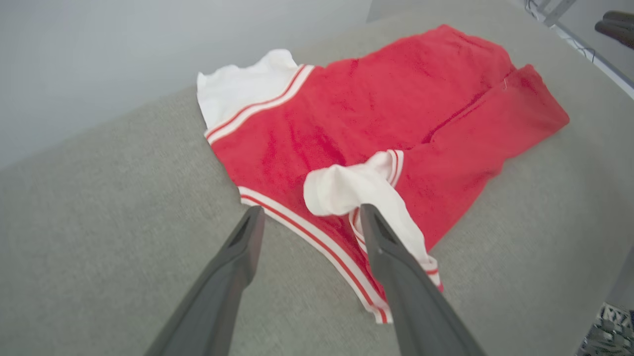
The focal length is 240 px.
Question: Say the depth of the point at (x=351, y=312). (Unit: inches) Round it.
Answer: 8 inches

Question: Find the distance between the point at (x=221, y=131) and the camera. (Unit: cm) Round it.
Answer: 27 centimetres

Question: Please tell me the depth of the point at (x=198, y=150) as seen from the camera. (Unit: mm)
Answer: 265 millimetres

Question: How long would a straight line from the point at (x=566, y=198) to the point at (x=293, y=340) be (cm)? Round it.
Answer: 40 centimetres

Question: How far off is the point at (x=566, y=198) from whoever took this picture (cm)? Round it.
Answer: 32 centimetres

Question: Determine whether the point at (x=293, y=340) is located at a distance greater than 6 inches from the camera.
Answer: yes

